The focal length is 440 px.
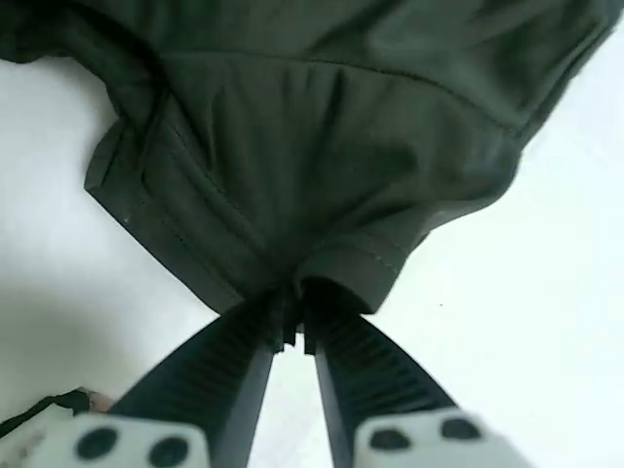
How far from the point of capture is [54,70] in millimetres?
160

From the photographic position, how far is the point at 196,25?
158mm

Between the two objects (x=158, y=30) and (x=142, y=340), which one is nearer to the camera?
(x=158, y=30)

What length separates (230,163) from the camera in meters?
0.17

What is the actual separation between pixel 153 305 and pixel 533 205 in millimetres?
173

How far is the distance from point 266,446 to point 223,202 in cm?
12.5

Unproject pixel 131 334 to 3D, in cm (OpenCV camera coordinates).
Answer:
(-8.3, 4.4, 19.4)

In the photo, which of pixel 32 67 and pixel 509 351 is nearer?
pixel 32 67

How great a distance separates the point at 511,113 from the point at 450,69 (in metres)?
0.03

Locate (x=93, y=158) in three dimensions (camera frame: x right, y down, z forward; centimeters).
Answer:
(-8.8, -2.9, 17.0)

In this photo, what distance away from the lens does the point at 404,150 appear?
0.17 m

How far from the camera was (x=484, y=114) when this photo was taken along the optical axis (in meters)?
0.17

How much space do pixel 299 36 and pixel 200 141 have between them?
54mm

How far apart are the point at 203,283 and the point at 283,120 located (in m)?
0.07

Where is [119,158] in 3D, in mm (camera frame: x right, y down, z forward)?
(-77, -29, 169)

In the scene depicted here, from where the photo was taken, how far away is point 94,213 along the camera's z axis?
177 millimetres

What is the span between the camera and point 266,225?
0.588 ft

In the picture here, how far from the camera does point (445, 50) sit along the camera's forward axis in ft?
0.56

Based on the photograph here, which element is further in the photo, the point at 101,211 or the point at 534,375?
the point at 534,375

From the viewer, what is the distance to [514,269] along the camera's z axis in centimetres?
20.5

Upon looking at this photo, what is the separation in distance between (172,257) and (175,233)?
11mm
